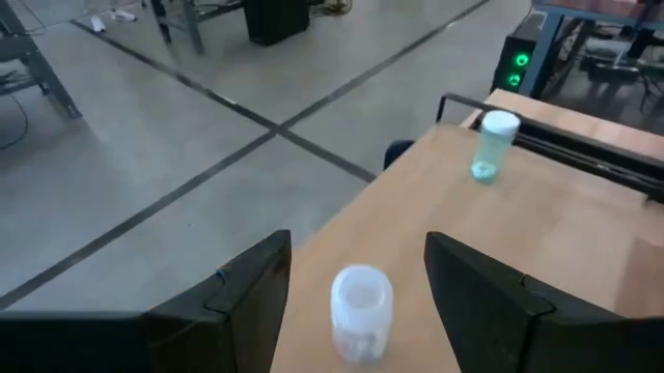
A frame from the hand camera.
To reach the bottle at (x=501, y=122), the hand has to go right.
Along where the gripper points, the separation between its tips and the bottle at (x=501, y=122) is 0.179 meters.
